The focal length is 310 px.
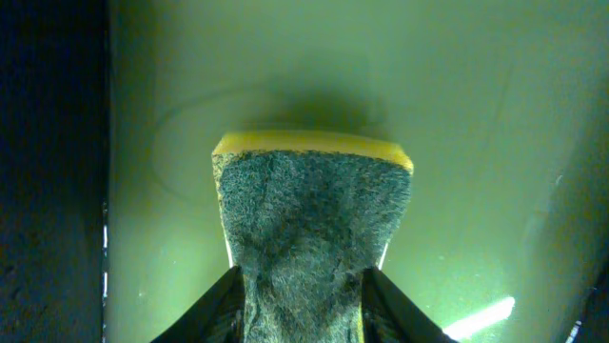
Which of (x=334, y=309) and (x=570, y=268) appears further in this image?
(x=570, y=268)

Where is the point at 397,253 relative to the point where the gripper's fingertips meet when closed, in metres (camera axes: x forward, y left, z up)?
(0.017, -0.034, 0.004)

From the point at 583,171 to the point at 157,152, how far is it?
14.4 centimetres

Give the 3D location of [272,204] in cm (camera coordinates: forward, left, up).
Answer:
(8.2, 0.9, -0.9)

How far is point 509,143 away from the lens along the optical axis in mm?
101

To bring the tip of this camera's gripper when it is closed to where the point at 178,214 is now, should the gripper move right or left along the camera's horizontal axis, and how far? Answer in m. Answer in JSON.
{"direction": "left", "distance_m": 0.045}

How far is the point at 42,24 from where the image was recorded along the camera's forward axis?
0.08m

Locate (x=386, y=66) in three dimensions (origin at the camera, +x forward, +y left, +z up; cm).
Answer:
(9.7, -2.5, 3.3)

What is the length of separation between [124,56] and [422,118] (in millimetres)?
99

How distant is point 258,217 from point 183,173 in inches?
1.62

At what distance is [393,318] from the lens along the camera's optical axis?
0.06 m

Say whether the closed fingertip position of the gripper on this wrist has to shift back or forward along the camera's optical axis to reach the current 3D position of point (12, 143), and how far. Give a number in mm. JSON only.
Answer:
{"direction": "back", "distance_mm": 20}

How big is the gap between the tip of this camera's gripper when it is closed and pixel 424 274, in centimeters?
4.9

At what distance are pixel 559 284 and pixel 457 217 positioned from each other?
4.7cm

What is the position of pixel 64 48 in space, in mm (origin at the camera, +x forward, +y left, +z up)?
(83, 66, 34)

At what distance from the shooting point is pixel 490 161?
0.336ft

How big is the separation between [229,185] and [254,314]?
0.04 metres

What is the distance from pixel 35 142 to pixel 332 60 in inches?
3.39

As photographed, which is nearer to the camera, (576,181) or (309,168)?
(309,168)

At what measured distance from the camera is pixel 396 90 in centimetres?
9.9

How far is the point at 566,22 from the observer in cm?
9.1

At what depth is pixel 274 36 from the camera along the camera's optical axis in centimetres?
9.6

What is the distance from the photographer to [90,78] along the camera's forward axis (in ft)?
0.30

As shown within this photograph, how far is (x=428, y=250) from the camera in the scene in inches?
4.37
